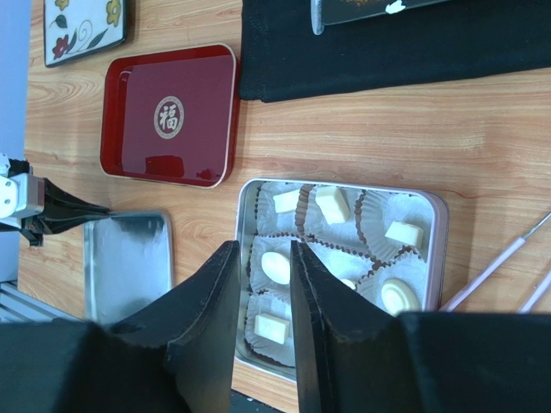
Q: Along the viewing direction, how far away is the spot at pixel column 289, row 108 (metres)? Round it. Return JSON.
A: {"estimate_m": 0.42}
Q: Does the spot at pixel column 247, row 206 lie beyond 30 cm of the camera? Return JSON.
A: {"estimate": true}
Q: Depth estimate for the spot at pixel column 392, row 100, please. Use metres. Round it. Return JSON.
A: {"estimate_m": 0.37}
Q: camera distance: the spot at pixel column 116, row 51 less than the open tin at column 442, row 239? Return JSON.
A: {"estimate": false}
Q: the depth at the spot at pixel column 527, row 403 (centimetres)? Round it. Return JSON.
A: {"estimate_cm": 3}
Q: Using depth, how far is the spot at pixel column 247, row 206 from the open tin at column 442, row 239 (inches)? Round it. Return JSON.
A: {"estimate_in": 7}
